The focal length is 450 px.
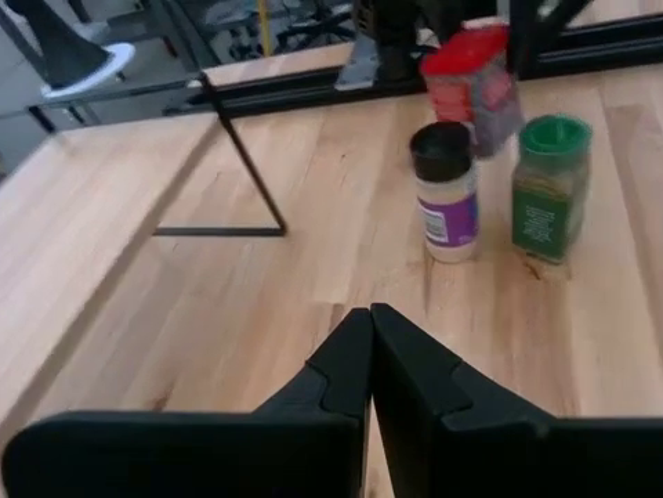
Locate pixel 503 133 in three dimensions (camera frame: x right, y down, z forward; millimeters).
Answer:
(136, -91, 353)

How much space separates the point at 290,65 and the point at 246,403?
568mm

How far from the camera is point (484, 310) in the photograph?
1.125 feet

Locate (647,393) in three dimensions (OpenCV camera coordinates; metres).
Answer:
(0.195, 0.089, 0.272)

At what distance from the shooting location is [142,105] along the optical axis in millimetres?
3050

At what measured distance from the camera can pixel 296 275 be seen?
1.385ft

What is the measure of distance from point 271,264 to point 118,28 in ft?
10.82

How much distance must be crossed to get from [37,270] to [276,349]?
0.598 feet

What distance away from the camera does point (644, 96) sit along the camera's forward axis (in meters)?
0.45

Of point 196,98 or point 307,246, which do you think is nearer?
point 307,246

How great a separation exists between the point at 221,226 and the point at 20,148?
3374 mm

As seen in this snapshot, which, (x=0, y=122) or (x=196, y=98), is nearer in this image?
(x=196, y=98)

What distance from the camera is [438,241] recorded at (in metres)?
0.37

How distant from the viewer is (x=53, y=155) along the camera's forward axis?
0.40 meters

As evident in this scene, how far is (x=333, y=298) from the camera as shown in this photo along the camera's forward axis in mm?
393

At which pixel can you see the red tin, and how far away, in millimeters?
(473,72), 313 millimeters

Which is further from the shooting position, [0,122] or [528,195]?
[0,122]

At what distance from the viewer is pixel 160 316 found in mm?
438
